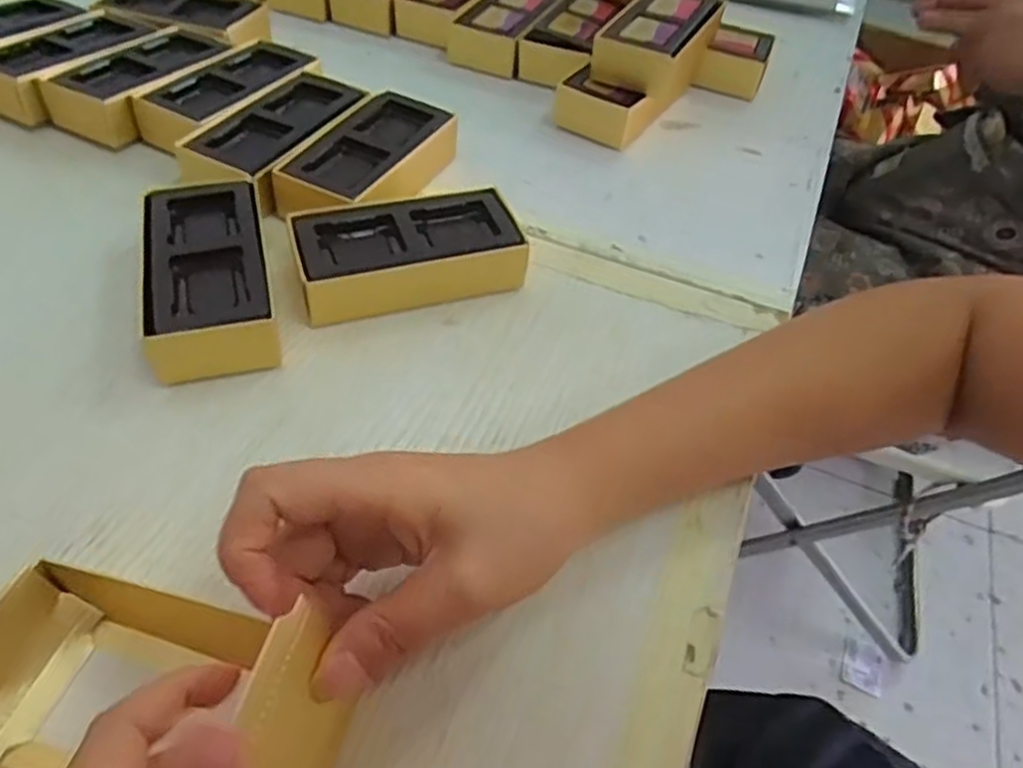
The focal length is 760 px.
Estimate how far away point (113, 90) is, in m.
0.484
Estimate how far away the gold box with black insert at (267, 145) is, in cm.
46.5
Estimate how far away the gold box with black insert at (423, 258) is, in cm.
39.9
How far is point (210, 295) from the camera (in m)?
0.358
